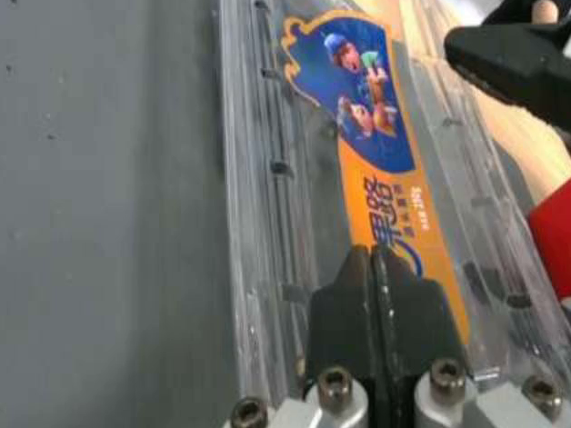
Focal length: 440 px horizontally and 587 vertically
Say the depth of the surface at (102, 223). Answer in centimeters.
roughly 13.0 cm

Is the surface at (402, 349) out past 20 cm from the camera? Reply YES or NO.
NO

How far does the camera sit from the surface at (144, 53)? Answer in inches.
roughly 6.9 in

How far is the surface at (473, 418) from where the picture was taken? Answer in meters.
roughly 0.081 m

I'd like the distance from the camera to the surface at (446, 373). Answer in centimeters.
roughly 9.3 cm

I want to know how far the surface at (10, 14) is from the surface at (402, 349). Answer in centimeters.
roughly 14.0 cm

